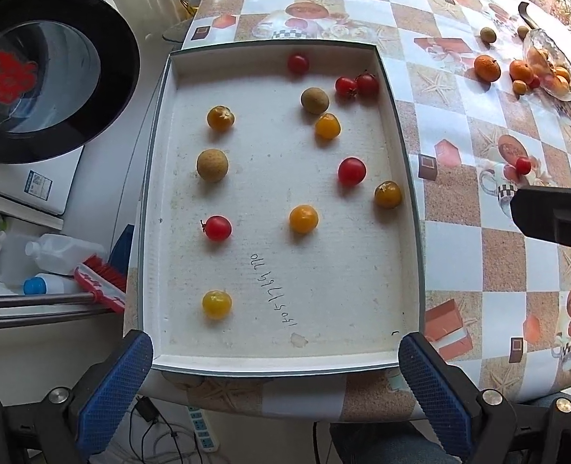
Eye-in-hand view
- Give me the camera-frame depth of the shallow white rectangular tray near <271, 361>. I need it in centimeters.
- Around 21.5 cm
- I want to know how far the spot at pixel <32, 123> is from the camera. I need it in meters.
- Around 0.507 m
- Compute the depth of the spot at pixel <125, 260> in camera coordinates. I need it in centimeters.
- Around 72.1 cm
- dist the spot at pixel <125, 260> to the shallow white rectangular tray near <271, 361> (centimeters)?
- Around 66.0 cm
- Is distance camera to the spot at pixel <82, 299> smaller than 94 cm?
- Yes
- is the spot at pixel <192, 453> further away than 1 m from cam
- No
